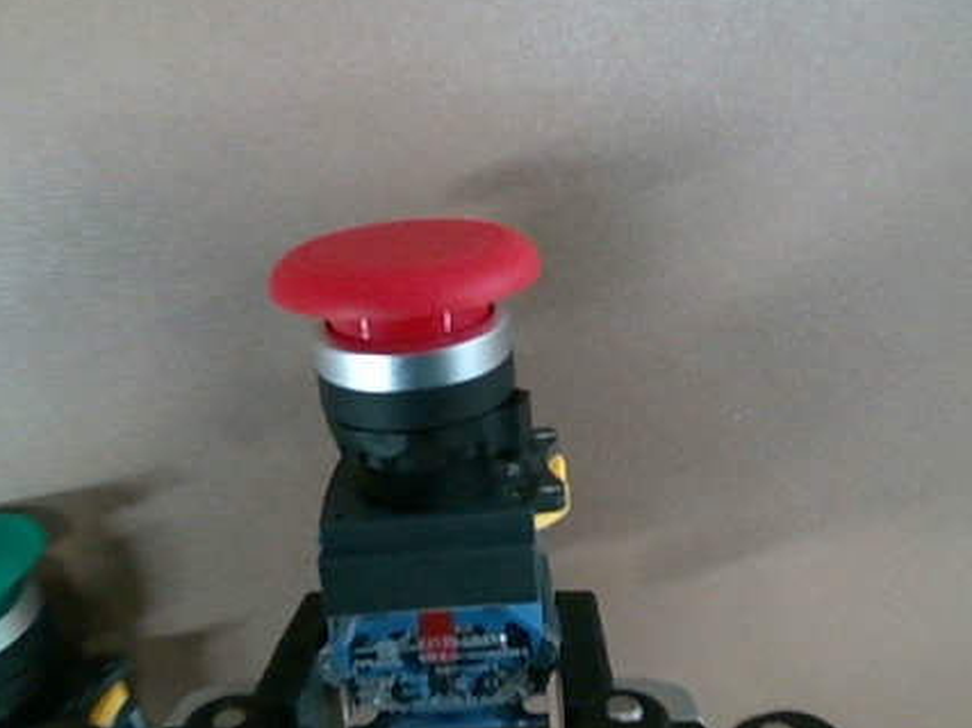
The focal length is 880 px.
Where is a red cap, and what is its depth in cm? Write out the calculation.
Pixel: (404, 271)
Edges: (273, 301), (539, 263)
Apparent span = √((539 - 273)² + (301 - 263)²) = 269 px
Physical span ≈ 4.1 cm
Depth = focal length × physical span / apparent span = 880 × 4.1 / 269 = 13.4 cm
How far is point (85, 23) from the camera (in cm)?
15.7
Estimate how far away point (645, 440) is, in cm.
17.7
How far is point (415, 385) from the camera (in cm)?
12.8
